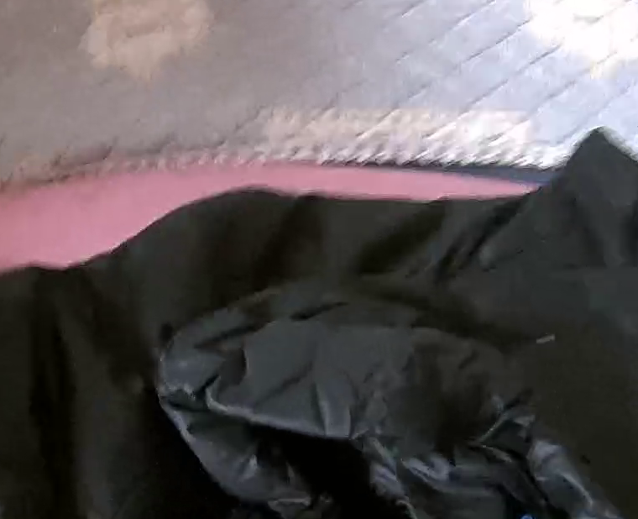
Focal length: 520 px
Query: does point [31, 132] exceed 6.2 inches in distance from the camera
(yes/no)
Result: Yes
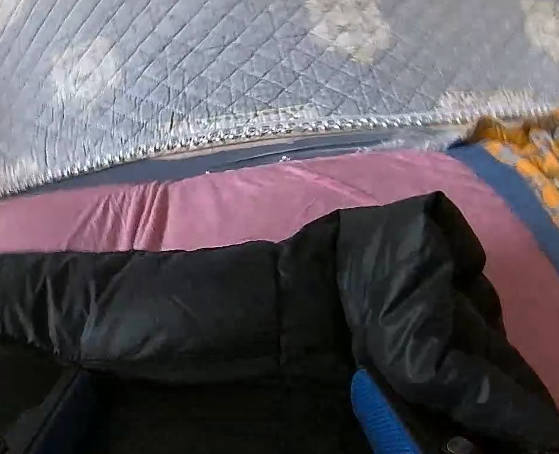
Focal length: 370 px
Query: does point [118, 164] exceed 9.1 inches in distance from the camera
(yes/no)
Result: Yes
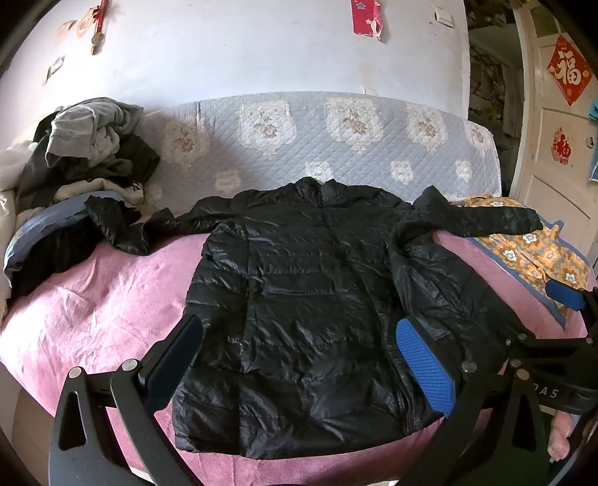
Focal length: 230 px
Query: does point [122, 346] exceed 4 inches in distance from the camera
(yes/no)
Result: Yes
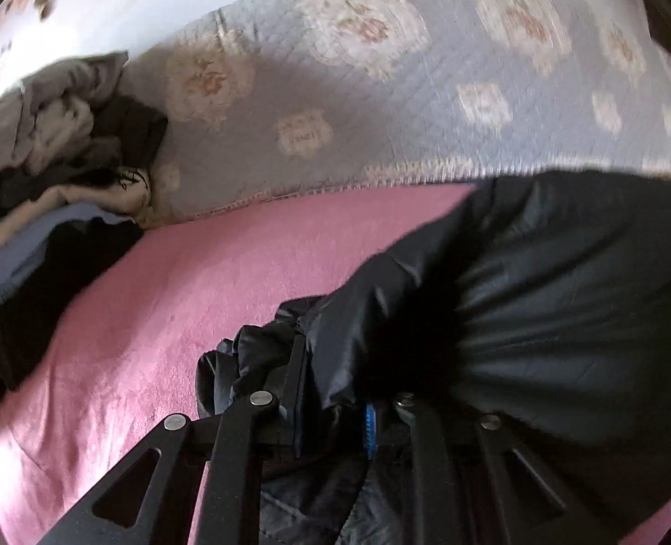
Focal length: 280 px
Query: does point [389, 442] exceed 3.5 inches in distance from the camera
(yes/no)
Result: No
